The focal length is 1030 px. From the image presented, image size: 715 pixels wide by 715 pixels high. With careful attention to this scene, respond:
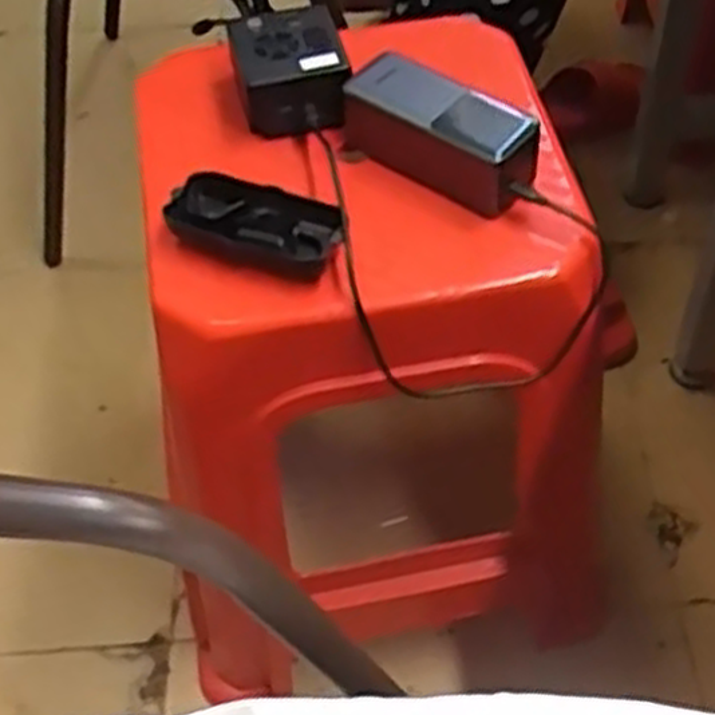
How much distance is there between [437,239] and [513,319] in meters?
0.075

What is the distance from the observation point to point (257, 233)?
651mm

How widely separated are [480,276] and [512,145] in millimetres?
86

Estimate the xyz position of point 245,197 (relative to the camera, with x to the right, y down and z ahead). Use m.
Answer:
(-0.072, -0.104, 0.686)

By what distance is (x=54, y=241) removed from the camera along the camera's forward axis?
55.47 inches

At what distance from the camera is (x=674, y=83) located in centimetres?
130.8

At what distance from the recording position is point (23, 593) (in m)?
1.094

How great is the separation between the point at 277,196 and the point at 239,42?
0.487 ft

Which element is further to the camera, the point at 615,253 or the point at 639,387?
the point at 615,253

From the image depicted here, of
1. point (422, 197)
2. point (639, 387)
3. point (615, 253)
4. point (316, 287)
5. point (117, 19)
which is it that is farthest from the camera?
point (117, 19)

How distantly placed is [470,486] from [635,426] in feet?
0.653

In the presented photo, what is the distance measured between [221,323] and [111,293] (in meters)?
0.795

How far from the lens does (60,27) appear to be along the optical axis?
47.64 inches

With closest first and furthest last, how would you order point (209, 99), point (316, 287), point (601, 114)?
point (316, 287) → point (209, 99) → point (601, 114)

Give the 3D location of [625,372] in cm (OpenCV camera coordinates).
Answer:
(31.4, 1.8, 118.3)

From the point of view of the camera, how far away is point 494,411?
43.79 inches

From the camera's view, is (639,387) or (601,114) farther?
(601,114)

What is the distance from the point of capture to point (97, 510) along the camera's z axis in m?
0.411

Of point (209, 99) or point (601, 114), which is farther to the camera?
point (601, 114)

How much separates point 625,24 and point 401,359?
1286 mm

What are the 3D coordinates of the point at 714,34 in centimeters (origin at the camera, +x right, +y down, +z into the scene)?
(44.1, -40.0, 125.4)

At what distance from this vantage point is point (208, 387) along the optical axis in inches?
26.33

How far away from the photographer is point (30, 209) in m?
1.436
